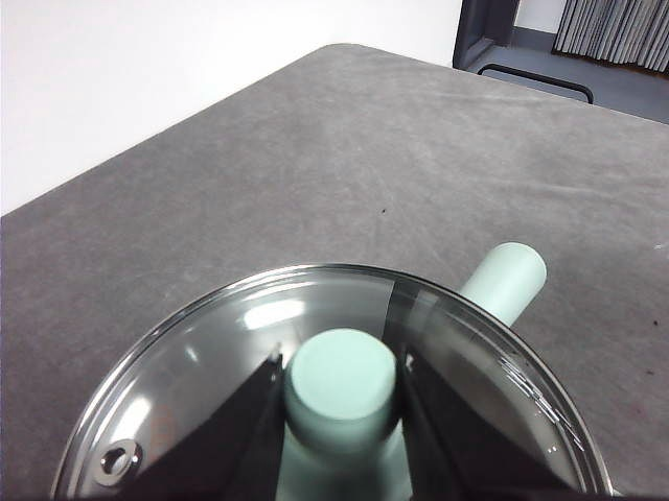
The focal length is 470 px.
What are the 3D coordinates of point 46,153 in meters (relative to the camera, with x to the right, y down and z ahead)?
(-0.282, -0.093, 0.455)

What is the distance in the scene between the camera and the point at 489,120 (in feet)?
1.99

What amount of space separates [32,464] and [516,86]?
69.9 cm

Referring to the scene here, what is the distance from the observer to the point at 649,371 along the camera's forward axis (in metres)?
0.34

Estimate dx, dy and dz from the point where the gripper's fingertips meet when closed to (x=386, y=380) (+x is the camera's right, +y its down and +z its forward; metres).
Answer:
(0.010, 0.002, -0.008)

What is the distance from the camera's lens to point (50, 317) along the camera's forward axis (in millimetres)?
355

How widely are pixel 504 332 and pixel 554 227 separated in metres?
0.32

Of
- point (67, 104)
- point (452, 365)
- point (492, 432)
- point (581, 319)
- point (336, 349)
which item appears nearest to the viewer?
point (492, 432)

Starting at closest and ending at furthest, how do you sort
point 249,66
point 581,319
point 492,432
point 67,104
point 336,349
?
point 492,432
point 336,349
point 581,319
point 67,104
point 249,66

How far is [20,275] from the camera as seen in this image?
386mm

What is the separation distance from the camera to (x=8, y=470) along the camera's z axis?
0.898 ft

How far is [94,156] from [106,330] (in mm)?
234

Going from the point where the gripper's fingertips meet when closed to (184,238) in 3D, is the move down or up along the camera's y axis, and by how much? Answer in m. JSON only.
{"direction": "up", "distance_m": 0.041}

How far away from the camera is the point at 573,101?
2.160 feet

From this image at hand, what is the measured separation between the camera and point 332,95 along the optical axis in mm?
644

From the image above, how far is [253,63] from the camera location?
65.0 cm

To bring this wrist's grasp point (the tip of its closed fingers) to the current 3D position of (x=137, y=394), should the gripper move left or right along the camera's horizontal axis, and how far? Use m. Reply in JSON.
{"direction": "left", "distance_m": 0.069}

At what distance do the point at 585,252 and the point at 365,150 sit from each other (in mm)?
253

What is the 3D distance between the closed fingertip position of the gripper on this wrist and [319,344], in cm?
0.9

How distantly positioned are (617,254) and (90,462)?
1.440 feet

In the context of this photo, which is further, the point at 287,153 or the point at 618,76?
the point at 618,76

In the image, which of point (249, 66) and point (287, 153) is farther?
point (249, 66)

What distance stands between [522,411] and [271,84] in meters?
0.60

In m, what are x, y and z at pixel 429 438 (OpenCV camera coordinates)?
(0.014, 0.031, 0.079)

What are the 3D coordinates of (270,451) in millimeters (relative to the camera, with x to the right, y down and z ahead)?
(-14, 39, 93)

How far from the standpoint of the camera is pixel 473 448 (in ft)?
0.25

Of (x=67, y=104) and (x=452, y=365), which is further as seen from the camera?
(x=67, y=104)
